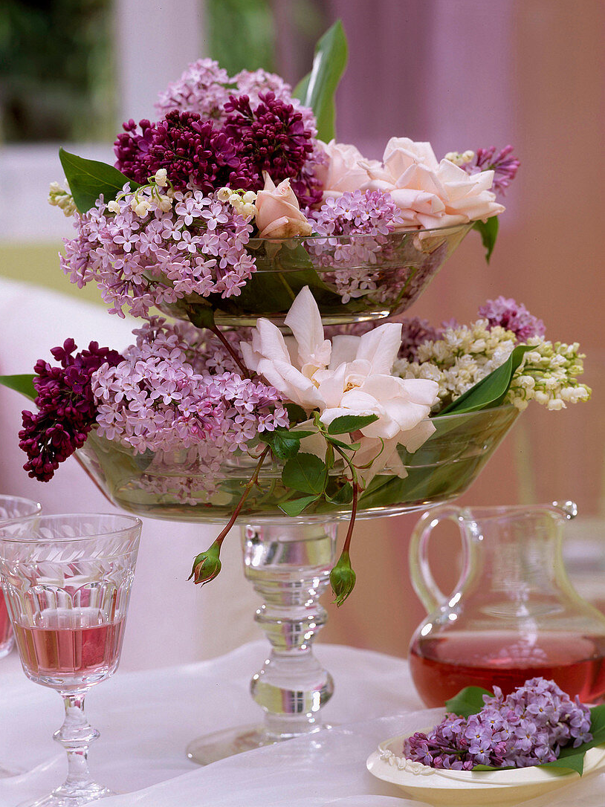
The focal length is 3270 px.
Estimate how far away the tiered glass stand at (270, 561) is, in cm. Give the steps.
Endpoints: (74, 453), (493, 453)
True size ~ 22.7 cm
Apparent size = 493 - 74 = 419 px
Distance = focal length * true size / apparent size = 3270 * 22.7 / 419 = 177.2 cm
